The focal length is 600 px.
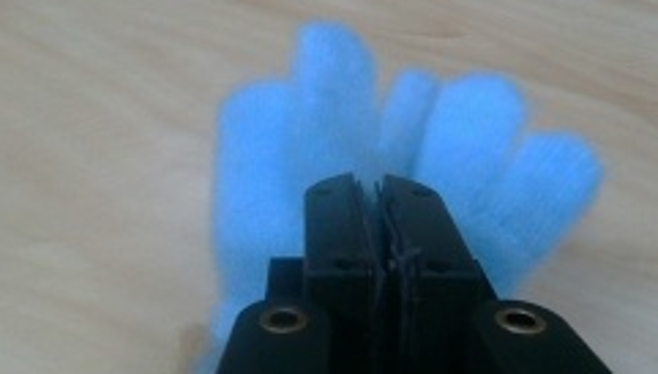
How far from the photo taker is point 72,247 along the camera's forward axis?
0.20m

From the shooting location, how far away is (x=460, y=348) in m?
0.08

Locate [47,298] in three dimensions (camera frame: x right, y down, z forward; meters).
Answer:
(-0.093, 0.037, 0.191)

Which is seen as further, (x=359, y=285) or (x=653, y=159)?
(x=653, y=159)

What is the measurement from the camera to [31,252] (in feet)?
0.66

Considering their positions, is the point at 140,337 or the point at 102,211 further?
the point at 102,211

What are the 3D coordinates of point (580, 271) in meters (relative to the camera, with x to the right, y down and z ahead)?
(0.078, 0.027, 0.187)

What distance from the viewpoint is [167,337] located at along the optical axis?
182 millimetres

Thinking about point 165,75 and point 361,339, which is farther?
point 165,75

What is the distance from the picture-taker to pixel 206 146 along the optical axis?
0.22 metres

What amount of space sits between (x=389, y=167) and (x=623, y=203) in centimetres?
9.2

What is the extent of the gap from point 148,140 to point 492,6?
15.3cm

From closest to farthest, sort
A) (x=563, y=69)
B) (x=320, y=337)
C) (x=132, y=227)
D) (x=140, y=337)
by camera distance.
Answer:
1. (x=320, y=337)
2. (x=140, y=337)
3. (x=132, y=227)
4. (x=563, y=69)

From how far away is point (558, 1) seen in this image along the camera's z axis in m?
0.26

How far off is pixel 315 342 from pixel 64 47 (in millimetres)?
236

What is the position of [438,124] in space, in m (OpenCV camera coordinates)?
(0.030, -0.017, 0.167)

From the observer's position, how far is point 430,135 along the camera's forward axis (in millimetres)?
165

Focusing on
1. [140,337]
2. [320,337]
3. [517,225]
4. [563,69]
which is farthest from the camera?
[563,69]

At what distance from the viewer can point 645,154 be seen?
0.689ft

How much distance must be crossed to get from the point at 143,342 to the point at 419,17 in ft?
0.56

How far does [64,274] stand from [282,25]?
0.443 feet

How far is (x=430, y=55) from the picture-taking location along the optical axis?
0.795 feet

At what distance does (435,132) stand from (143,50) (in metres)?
0.15
